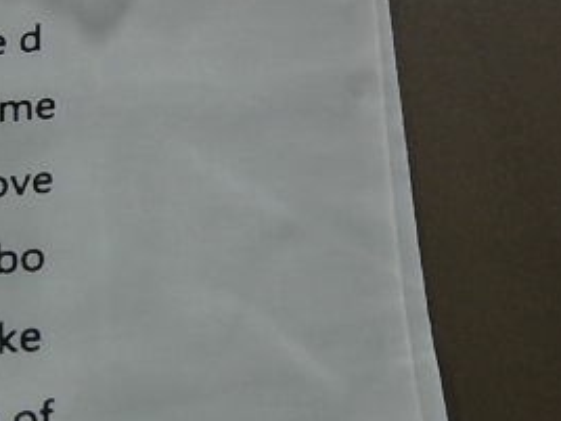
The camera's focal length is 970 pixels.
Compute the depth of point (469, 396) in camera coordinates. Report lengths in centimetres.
26.0 cm.
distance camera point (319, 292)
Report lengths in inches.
10.6 in.
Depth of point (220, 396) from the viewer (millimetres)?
262 mm.
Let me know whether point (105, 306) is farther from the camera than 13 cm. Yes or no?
Yes.
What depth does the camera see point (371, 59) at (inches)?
11.2 in.
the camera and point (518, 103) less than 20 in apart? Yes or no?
Yes.
